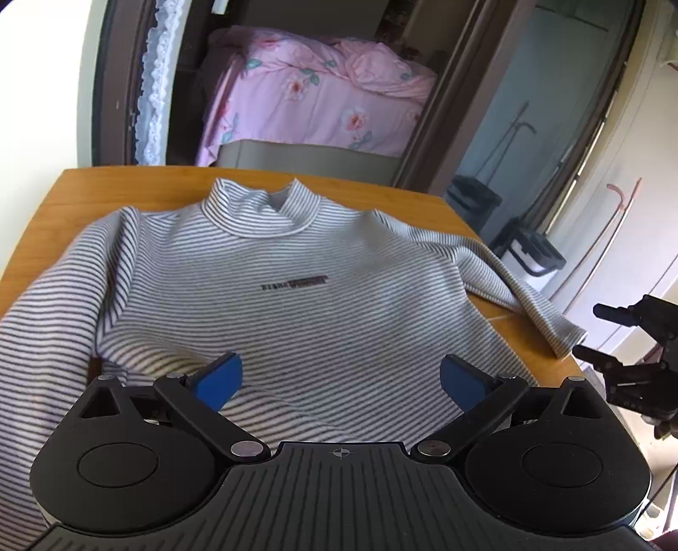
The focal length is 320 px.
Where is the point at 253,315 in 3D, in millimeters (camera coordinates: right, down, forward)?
(-55, 22, 202)

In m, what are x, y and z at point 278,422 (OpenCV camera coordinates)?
(-0.031, 0.073, 0.152)

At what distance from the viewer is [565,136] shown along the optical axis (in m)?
1.02

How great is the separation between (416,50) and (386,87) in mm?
2256

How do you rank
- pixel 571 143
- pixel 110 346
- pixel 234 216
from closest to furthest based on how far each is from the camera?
1. pixel 110 346
2. pixel 234 216
3. pixel 571 143

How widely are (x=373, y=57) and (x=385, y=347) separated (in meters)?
1.14

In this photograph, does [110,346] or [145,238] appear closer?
[110,346]

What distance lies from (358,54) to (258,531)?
1287 mm

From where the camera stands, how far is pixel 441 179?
794 millimetres

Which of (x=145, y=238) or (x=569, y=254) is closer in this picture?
(x=145, y=238)

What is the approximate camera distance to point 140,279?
17.4cm

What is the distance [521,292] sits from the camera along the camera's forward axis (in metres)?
0.33

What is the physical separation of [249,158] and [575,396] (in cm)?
124.6

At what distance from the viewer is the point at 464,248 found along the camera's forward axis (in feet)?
1.11

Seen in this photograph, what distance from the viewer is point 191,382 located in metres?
0.09

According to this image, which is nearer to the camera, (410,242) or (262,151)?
(410,242)

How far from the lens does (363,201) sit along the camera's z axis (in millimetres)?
404

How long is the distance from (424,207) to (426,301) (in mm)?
246

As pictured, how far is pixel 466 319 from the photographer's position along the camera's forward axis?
271 millimetres

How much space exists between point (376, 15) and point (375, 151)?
2240mm

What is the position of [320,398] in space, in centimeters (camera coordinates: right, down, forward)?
(-1.0, 6.7, 17.3)

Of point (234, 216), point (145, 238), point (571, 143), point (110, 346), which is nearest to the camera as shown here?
point (110, 346)

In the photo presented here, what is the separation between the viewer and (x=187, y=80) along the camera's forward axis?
2.13 meters
